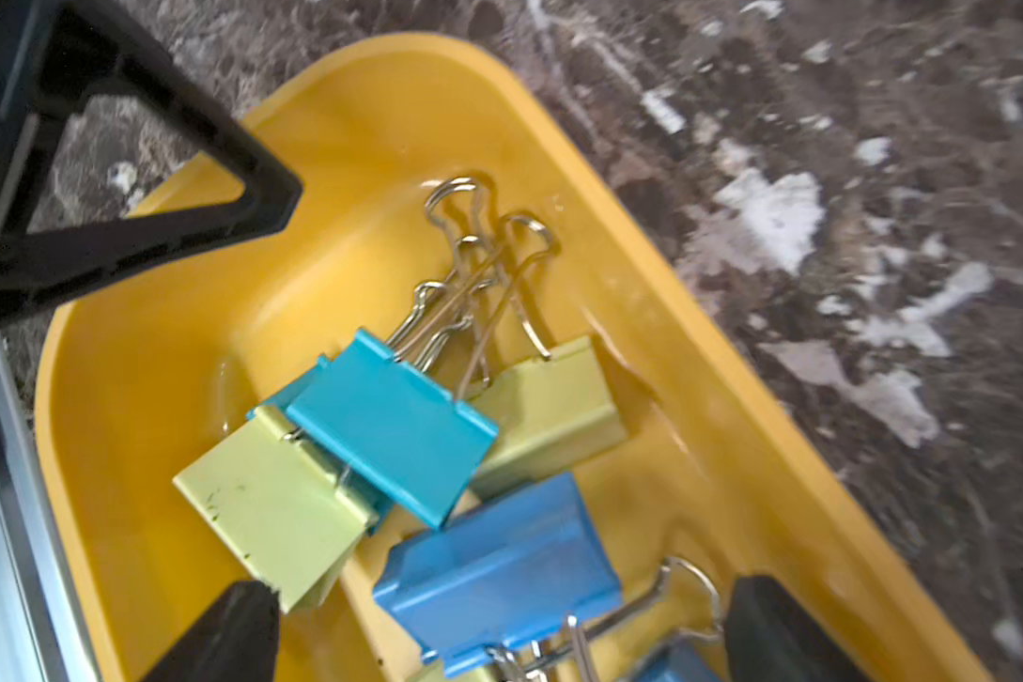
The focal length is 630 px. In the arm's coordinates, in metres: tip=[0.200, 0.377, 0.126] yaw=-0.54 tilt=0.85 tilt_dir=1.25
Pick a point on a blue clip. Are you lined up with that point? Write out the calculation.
Blue clip: pixel (496, 573)
Where the gripper would land, going straight down: (555, 579)
Error right in the picture ≈ -0.014 m
Error up in the picture ≈ 0.001 m
Picture right, in the arm's axes = (cos(yaw), sin(yaw)) = (cos(-0.54), sin(-0.54)) = (0.858, -0.514)
Picture up, in the arm's axes = (-sin(yaw), cos(yaw)) = (0.514, 0.858)
Move = error right · picture right + error up · picture up = -0.014 · (0.858, -0.514) + 0.001 · (0.514, 0.858) = (-0.011, 0.008) m
Goal = tip + move = (0.200, 0.377) + (-0.011, 0.008) = (0.189, 0.385) m
Length of the move = √((-0.011)² + 0.008²) = 0.014 m
Lined up (within 0.02 m)? 0.014 < 0.02, so yes
